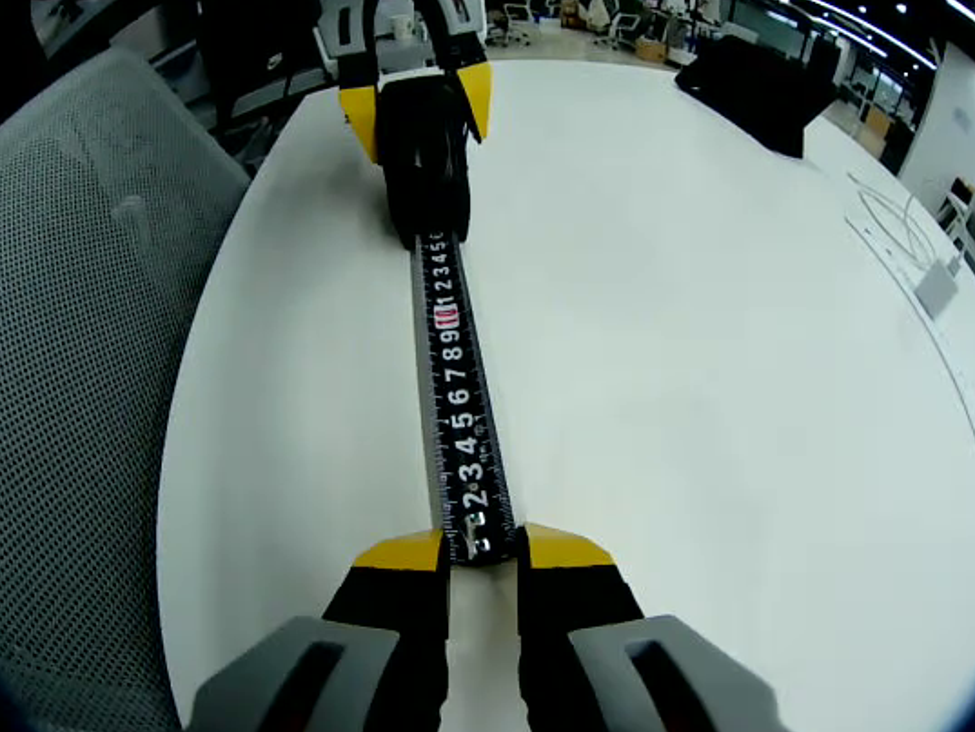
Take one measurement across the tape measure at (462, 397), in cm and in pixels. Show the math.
Real size ~ 2.4 cm
Edges: (425, 405), (487, 393)
Size in the image = sqrt((487 - 425)**2 + (405 - 393)**2) = 63 px
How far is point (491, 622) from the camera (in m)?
0.107
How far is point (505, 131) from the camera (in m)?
0.301
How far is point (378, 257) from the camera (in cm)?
20.9
